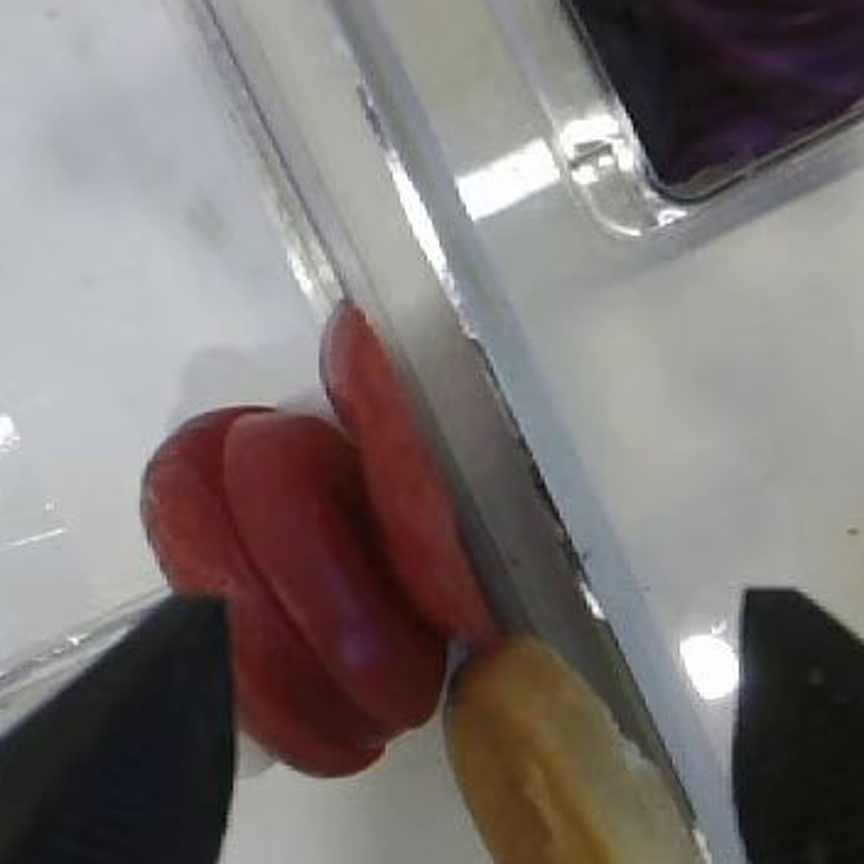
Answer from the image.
Can I get the width of the tomato slice at (295, 482)?
Answer:
2.1 centimetres
Along the viewing direction, how far away is the tomato slice at (295, 482)?
Answer:
23.6 centimetres
